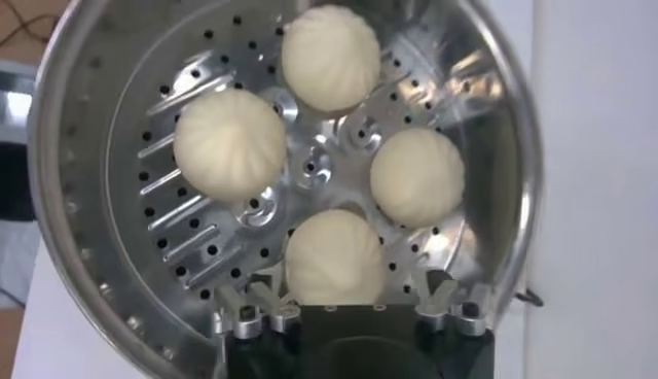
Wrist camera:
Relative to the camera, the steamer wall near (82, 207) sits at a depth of 188 mm.
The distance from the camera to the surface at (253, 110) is 214 mm.
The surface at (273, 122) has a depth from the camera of 221 mm.
